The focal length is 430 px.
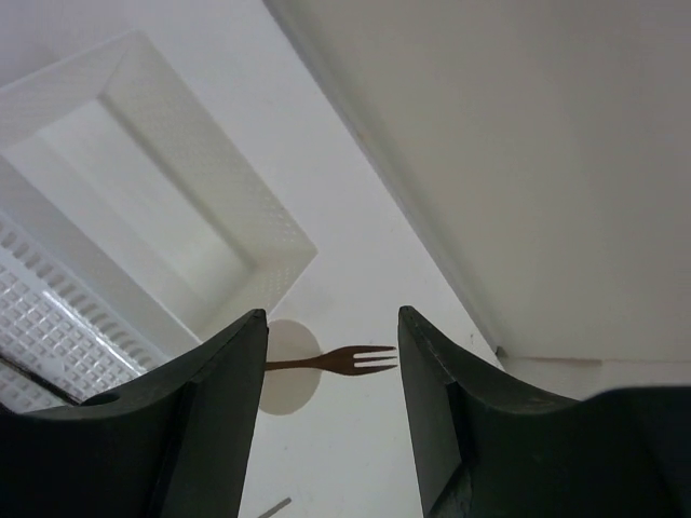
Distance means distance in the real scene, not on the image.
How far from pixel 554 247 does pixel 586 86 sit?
0.672ft

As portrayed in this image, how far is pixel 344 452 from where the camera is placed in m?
0.456

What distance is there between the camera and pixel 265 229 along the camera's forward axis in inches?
14.18

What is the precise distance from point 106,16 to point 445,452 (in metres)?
0.430

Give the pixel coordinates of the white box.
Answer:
[163,194]

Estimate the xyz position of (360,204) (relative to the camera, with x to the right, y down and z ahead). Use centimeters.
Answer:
(1.5, -7.1, 52.5)

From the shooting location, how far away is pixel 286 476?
40.7 centimetres

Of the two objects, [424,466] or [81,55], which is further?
[81,55]

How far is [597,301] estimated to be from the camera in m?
0.554

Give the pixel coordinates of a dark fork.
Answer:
(351,359)

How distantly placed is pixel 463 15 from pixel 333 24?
5.98 inches

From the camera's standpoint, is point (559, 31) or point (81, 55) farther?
point (559, 31)

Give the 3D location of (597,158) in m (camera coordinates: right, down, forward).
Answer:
(0.255, -0.106, 0.431)

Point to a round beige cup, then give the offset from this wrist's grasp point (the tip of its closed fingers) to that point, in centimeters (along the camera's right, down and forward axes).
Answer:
(283, 394), offset (-4.7, 8.8, 19.8)

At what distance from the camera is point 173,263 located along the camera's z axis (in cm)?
36.1

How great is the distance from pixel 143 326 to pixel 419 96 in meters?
0.376

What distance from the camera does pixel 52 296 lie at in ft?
0.988

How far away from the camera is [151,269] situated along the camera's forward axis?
34.9cm

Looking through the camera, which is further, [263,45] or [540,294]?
[540,294]

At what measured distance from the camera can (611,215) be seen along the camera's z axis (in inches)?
18.28
